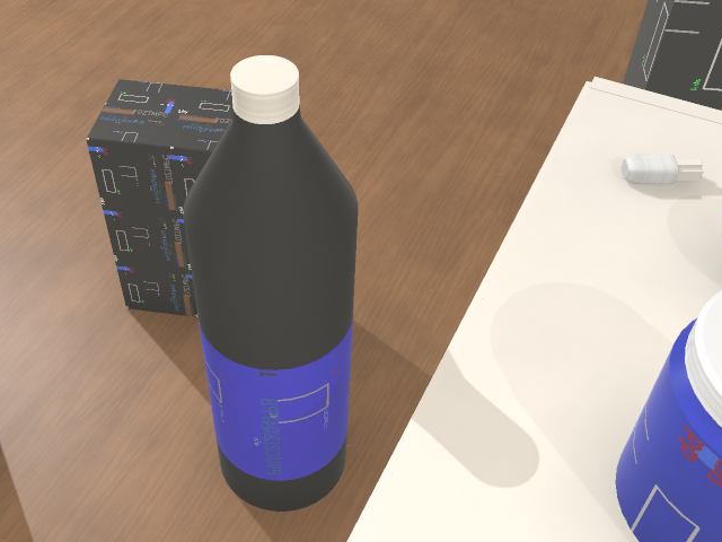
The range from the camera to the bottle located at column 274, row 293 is 42.0 centimetres.
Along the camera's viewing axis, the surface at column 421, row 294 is 71.6 centimetres out.
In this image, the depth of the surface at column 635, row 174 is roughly 50.1 centimetres.
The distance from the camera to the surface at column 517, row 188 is 81.1 centimetres.
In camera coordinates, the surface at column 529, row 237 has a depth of 47.5 centimetres.
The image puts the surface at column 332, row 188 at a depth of 41.7 centimetres.
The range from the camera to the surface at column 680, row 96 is 73.9 centimetres.
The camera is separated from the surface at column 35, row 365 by 65.0 centimetres.
